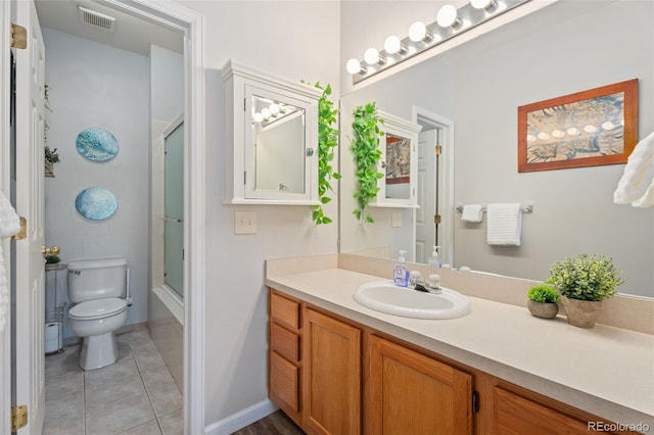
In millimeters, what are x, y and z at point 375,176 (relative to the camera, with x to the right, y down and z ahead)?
(299, -255, 1905)

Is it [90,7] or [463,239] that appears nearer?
[463,239]

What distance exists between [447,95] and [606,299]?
104cm

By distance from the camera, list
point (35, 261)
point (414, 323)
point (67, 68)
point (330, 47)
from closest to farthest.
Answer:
point (414, 323), point (35, 261), point (330, 47), point (67, 68)

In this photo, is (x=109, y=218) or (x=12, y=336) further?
(x=109, y=218)

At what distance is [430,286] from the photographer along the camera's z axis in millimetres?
1367

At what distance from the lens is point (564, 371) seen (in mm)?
729

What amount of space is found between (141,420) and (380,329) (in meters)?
1.59

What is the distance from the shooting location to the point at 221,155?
1.57 metres

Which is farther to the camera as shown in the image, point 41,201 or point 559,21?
point 41,201

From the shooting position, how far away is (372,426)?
1159 millimetres

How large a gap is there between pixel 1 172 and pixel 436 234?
1.78 m

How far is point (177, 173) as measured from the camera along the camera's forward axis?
2.52 m

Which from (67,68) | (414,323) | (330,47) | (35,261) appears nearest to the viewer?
(414,323)

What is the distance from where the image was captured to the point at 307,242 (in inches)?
75.2

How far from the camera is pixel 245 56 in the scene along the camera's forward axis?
1.66 metres

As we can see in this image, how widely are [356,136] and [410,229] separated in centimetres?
72

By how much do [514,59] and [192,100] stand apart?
144 centimetres

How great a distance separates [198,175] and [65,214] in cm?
207

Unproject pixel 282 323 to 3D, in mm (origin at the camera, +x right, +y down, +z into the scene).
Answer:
(-233, 555, 1620)

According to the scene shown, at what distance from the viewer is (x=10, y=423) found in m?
1.16

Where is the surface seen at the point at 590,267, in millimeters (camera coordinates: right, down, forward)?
(836, 157, 981)

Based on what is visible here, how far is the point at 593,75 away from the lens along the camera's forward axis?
1070mm
